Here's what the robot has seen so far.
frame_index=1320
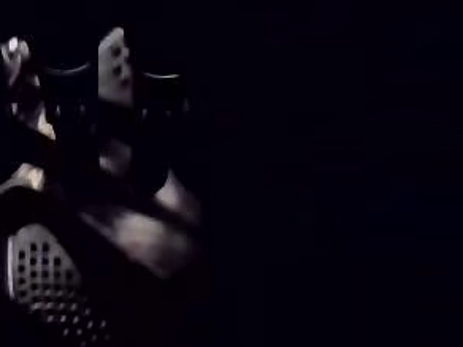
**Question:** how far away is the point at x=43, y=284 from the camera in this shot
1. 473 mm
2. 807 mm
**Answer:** 1

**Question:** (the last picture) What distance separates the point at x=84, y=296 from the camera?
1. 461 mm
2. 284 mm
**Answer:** 1

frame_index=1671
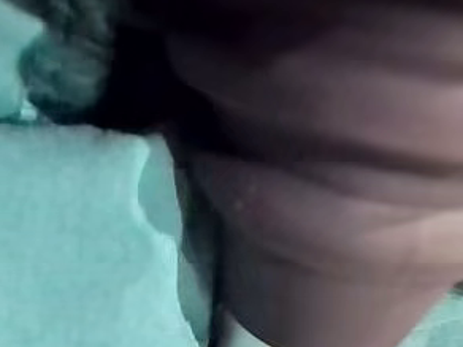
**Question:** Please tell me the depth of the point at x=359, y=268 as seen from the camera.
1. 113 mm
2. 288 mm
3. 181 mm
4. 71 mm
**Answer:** 4

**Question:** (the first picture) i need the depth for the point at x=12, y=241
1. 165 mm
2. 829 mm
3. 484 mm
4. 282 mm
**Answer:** 3

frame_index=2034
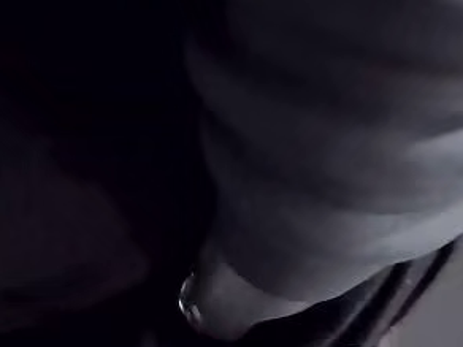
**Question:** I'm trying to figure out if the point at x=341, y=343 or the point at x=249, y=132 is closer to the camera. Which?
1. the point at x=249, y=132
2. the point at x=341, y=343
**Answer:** 1

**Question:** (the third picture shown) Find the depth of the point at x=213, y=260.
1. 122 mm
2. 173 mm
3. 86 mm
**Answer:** 3

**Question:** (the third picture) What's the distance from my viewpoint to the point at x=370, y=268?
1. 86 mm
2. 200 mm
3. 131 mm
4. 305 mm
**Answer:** 1

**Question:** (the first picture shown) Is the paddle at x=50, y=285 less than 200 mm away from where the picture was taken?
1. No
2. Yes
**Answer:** 1

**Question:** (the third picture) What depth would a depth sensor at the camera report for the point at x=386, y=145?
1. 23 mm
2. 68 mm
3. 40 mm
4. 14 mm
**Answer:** 2

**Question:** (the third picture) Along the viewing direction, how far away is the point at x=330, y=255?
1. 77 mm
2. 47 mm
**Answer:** 1

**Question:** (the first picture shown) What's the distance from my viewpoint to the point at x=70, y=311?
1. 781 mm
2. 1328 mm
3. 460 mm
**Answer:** 3

